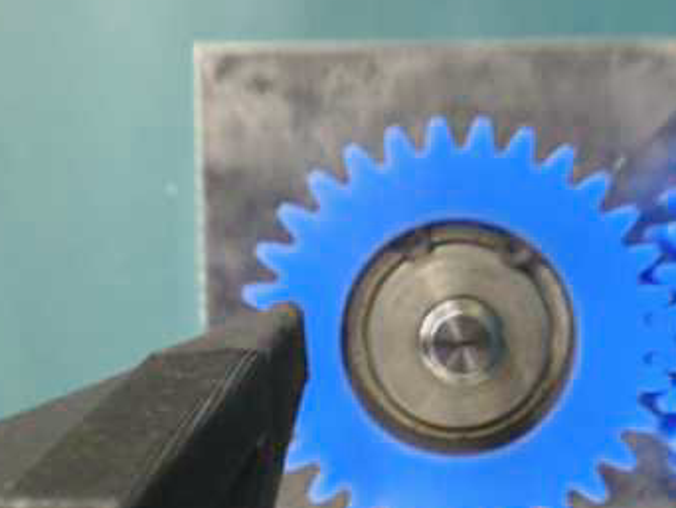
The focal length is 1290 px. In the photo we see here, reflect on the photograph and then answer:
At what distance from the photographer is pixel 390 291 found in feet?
0.614

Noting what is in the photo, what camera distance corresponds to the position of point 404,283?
0.187 m

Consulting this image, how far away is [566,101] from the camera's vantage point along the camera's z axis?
222mm

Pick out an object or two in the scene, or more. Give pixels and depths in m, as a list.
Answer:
- grey plate (269, 105): 0.225 m
- small blue gear (459, 335): 0.173 m

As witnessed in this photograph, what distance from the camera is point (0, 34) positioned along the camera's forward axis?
0.251 metres

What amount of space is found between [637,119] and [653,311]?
50 millimetres

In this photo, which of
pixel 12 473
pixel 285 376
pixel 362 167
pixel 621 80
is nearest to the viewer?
pixel 12 473

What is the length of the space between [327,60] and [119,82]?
4.7cm

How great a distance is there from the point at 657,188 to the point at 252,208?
71 millimetres

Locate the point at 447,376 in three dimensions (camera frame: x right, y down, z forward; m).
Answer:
(0.015, 0.016, 0.172)

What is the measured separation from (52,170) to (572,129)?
0.099m

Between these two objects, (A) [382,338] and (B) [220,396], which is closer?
(B) [220,396]

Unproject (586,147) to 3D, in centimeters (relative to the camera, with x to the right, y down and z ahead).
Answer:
(4.3, -1.9, 22.2)

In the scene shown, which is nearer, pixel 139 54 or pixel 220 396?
pixel 220 396

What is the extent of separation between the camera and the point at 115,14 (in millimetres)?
250

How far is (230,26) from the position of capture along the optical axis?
0.249 meters

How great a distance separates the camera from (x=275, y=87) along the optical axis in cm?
22.5

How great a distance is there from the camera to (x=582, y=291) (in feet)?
0.601
